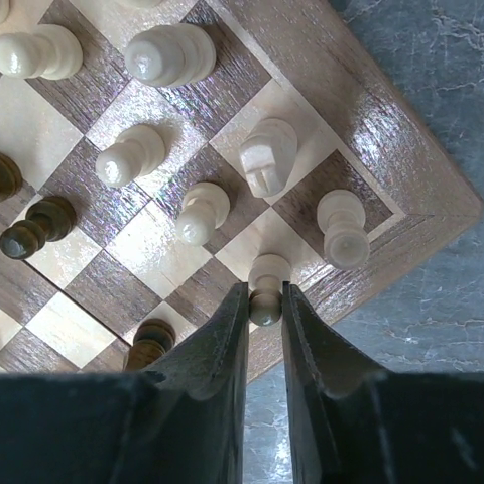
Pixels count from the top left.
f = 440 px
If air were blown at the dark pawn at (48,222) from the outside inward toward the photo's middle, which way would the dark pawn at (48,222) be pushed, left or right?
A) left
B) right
B) right

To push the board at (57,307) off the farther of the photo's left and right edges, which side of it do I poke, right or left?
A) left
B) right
A) left

